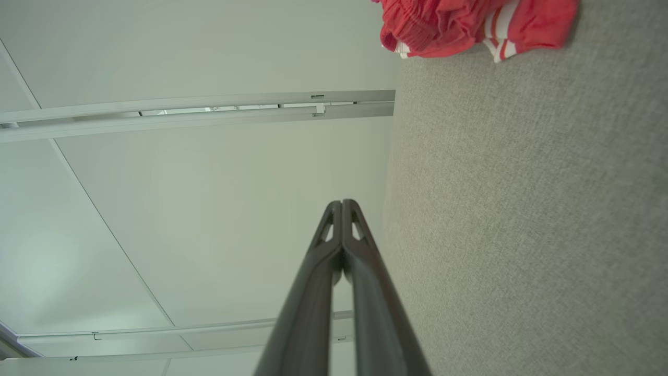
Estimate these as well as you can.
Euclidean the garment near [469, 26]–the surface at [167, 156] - 85 cm.
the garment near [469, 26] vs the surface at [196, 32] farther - The surface at [196, 32].
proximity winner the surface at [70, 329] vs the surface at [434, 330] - The surface at [434, 330].
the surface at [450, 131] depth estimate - 24 cm.
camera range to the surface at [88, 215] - 84 cm.
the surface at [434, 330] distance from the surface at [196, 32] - 77 cm.
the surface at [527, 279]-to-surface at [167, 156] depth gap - 61 cm.
